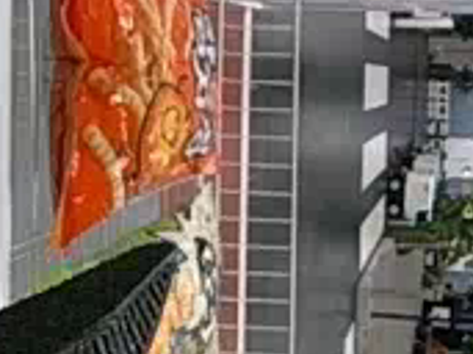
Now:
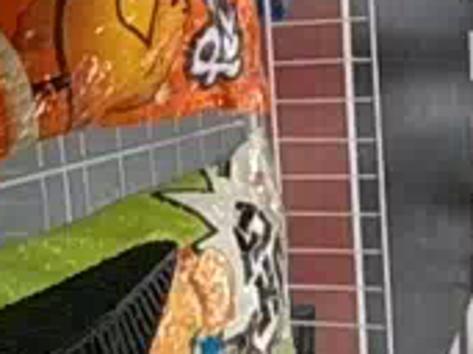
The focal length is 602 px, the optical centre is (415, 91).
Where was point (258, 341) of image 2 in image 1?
[203, 333]
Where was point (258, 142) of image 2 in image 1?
[207, 190]
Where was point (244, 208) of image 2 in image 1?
[200, 242]
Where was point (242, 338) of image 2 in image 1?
[194, 331]
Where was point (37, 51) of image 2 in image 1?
[126, 160]
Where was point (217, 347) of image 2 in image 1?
[182, 336]
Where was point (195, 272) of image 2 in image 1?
[175, 285]
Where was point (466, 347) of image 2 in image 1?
out of view
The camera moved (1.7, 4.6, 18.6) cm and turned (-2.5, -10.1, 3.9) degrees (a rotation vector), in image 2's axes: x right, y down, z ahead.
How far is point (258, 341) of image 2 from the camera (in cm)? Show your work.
In image 1: (203, 333)
Lens distortion: small
Without the rotation = (203, 333) rotated by (2.5, 10.1, -3.9) degrees = (334, 303)
Disparity in x = 334 - 258 = 76 px
Pixels from centre = 334 - 415 = -81 px
Depth = (focal length * move right - pixels from centre * move ahead) / disparity = (602 * 1.7 - (-81) * 18.6) / 76 = (1023.4 - (-1506.6)) / 76 = 2530 / 76 = 33.3 cm
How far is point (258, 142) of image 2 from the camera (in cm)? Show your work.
In image 1: (207, 190)
Lens distortion: small
Without the rotation = (207, 190) rotated by (2.5, 10.1, -3.9) degrees = (327, 169)
Disparity in x = 327 - 258 = 69 px
Pixels from centre = 327 - 415 = -88 px
Depth = (focal length * move right - pixels from centre * move ahead) / disparity = (602 * 1.7 - (-88) * 18.6) / 69 = (1023.4 - (-1636.8)) / 69 = 2660.2 / 69 = 38.6 cm
